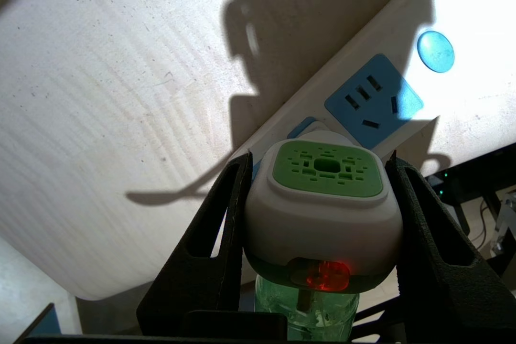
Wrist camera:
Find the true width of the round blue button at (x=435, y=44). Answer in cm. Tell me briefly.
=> The estimated width of the round blue button at (x=435, y=44) is 1.3 cm.
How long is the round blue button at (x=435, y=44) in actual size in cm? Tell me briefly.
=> The maximum extent of the round blue button at (x=435, y=44) is roughly 1.9 cm.
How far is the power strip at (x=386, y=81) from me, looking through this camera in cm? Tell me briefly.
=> From where the picture was taken, the power strip at (x=386, y=81) is about 13.7 cm away.
